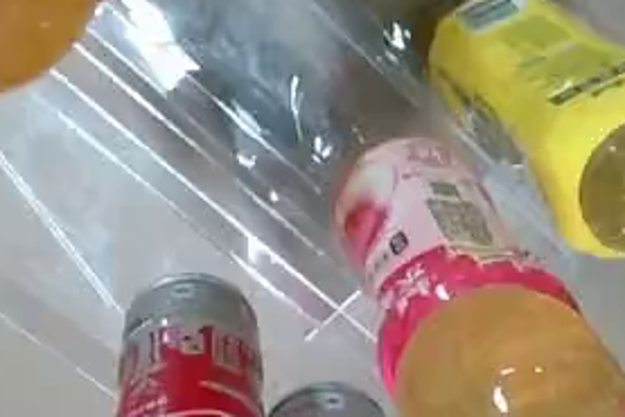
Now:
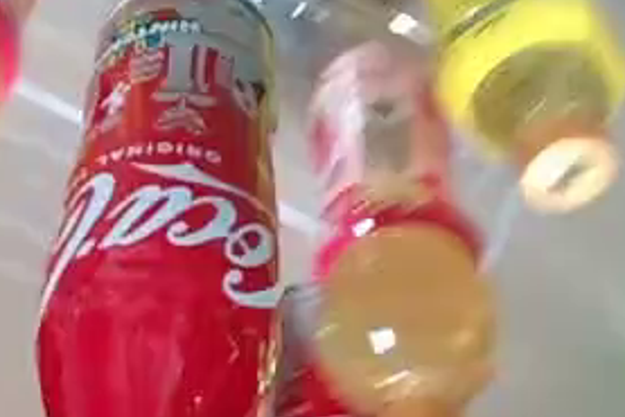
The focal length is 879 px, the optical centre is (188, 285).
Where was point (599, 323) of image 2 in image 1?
out of view
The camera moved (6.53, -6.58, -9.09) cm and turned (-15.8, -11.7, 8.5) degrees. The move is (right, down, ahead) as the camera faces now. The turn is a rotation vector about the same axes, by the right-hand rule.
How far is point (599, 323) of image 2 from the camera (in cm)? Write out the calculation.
Same point in image 1: out of view, so can't triangulate
Estimated depth ~ 64.2 cm
